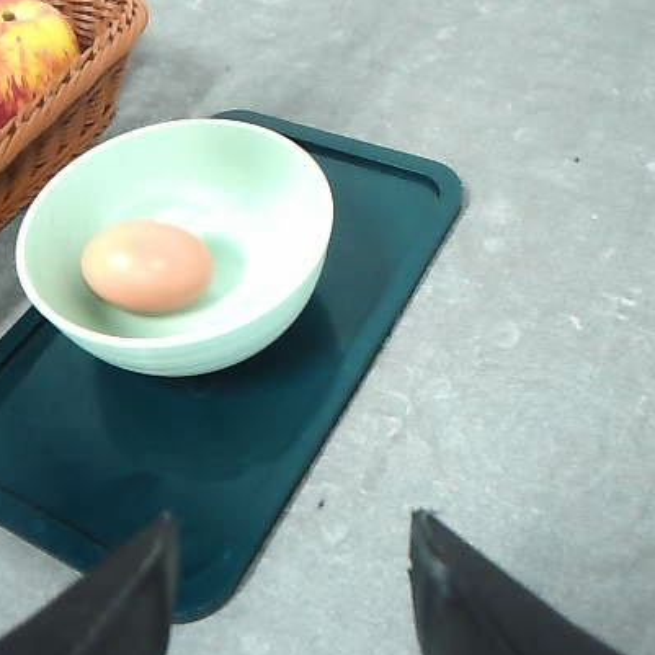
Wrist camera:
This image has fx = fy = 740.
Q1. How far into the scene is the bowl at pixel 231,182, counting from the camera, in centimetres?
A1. 35.3 centimetres.

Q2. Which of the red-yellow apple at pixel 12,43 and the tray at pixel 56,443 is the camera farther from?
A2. The red-yellow apple.

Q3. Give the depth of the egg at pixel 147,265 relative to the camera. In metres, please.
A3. 0.326 metres.

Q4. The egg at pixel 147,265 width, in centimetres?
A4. 5.8 centimetres.

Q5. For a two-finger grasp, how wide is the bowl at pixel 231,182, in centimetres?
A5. 12.8 centimetres.

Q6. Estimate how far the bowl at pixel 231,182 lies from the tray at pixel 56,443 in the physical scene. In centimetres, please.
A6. 14.6 centimetres.

